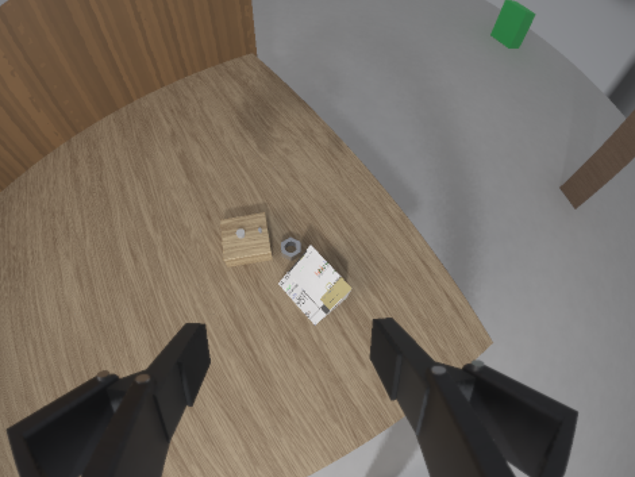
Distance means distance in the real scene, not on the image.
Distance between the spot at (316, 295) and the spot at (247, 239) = 0.116 m
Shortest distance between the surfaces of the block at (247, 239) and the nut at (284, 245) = 0.013 m
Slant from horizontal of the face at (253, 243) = 0 degrees
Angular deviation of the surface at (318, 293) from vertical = 52 degrees
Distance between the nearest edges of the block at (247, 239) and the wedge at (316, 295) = 0.031 m
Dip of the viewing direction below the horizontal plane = 63 degrees
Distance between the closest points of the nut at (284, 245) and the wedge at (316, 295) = 0.011 m
